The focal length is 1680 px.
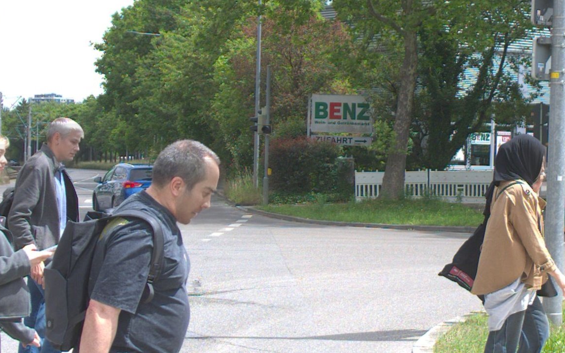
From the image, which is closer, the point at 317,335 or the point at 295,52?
the point at 317,335

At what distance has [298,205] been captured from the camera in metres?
46.9

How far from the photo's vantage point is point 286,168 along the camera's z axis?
51406 mm

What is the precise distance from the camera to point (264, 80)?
202 ft

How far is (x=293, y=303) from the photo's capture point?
1785cm

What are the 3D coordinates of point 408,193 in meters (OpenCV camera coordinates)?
(3.49, 0.48, 46.49)

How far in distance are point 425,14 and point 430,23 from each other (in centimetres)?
206

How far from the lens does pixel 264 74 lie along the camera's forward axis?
60638 mm

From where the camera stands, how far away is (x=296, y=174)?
5354cm

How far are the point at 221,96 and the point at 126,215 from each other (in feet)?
195

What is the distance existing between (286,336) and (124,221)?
30.3 ft

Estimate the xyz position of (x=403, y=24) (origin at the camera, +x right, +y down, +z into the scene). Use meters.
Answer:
(3.33, -4.15, 46.36)

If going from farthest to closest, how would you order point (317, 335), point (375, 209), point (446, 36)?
point (446, 36) → point (375, 209) → point (317, 335)

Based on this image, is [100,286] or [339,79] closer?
[100,286]

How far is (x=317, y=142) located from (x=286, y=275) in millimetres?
31637

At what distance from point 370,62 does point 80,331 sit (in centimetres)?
4469

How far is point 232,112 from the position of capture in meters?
63.5

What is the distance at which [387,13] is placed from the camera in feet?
154

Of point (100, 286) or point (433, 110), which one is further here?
point (433, 110)

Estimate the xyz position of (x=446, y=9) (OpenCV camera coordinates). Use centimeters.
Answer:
(456, -463, 4694)

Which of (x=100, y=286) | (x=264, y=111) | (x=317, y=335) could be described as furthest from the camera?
(x=264, y=111)

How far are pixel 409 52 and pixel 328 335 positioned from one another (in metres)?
40.0

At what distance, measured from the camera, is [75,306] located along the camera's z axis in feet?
17.7
